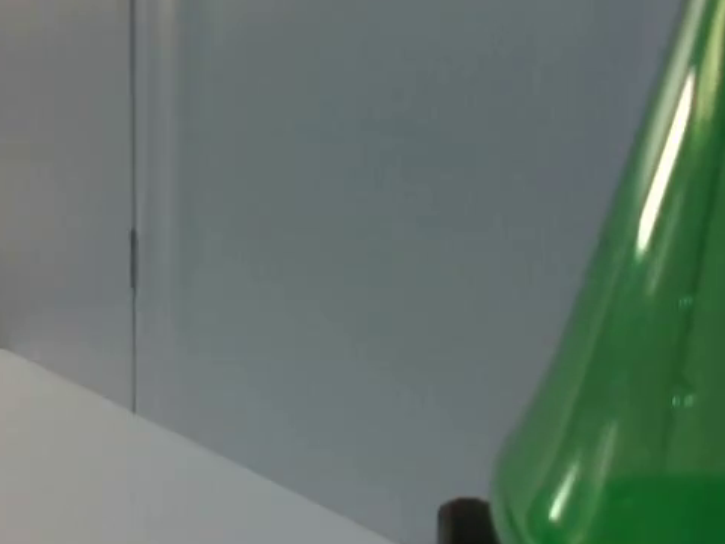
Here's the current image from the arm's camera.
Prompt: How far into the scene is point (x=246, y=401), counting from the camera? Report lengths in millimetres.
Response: 597

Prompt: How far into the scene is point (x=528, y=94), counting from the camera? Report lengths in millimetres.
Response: 431

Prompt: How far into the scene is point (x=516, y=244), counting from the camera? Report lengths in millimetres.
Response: 446

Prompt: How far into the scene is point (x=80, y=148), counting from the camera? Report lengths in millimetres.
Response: 678

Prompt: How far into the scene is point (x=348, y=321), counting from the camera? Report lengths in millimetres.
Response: 526

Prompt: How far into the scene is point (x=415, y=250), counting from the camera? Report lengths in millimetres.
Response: 486

